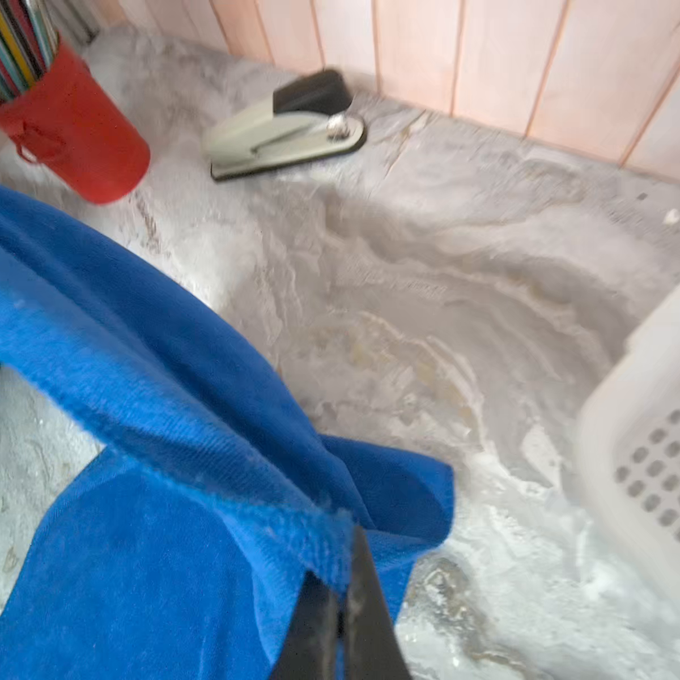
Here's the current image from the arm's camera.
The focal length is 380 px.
Q1. Moving sideways, through which edge could the red pen cup at (x=62, y=121) leave the frame only after the longer trip: left or right?
A1. Right.

Q2. In a pixel editor, which arrow, left or right, would you hold to drag a marker placed on the red pen cup at (x=62, y=121) over to the stapler at (x=296, y=128)?
A2. Right.

